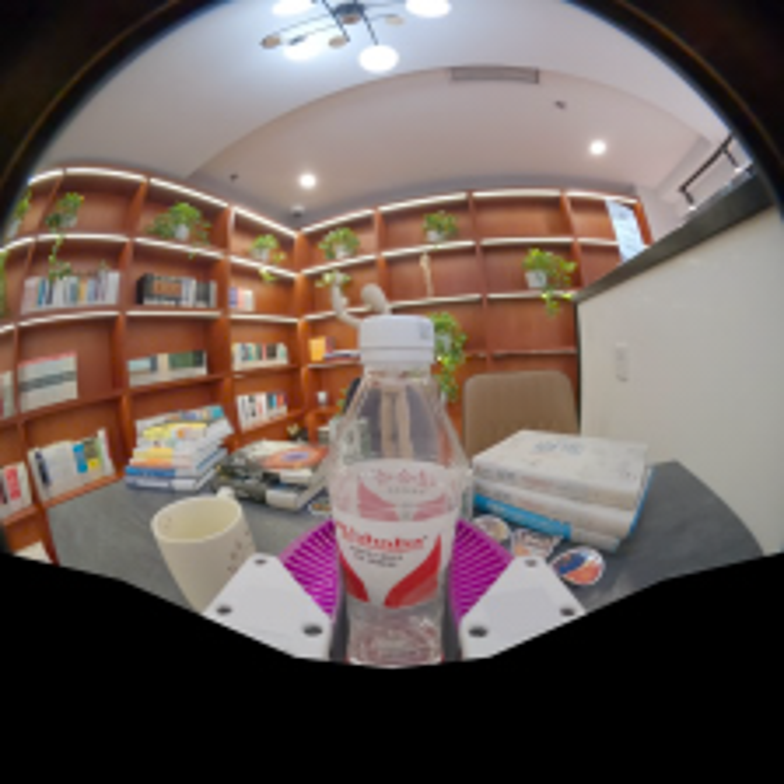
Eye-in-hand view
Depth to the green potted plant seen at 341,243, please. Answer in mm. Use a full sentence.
The distance from the camera to the green potted plant seen at 341,243 is 2336 mm.
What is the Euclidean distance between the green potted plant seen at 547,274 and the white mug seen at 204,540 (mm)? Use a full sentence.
The distance from the green potted plant seen at 547,274 to the white mug seen at 204,540 is 2314 mm.
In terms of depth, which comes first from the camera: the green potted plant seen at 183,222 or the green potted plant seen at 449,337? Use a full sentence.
Comparing how far the green potted plant seen at 183,222 and the green potted plant seen at 449,337 are from the camera, the nearer is the green potted plant seen at 183,222.
